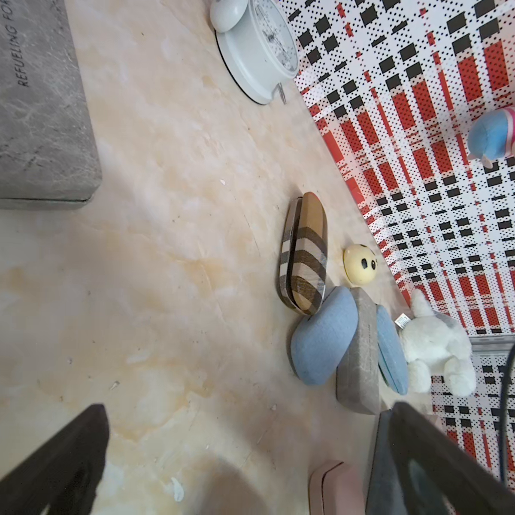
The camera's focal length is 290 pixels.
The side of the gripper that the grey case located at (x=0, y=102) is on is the left.
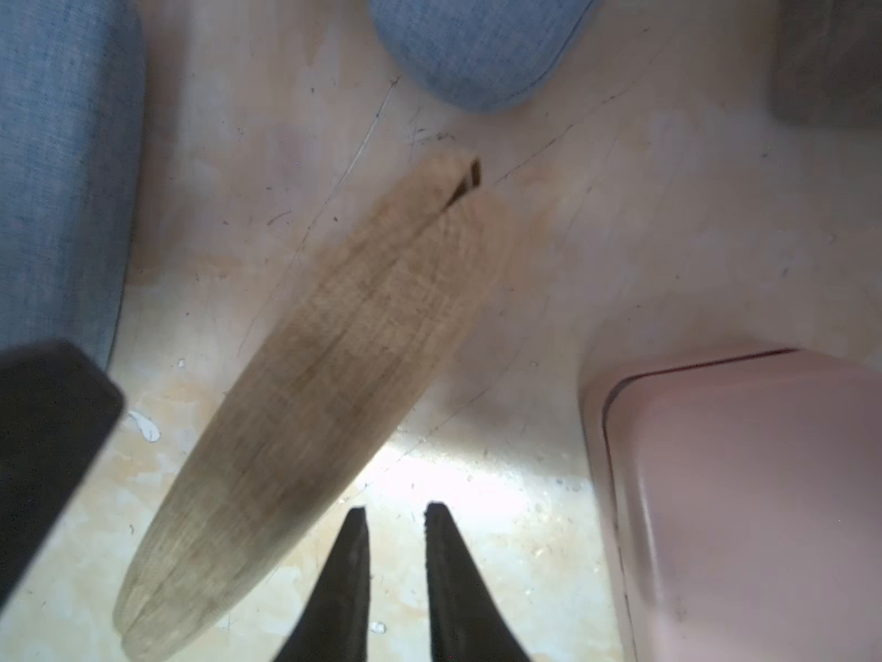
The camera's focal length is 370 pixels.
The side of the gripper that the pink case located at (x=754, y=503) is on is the right.
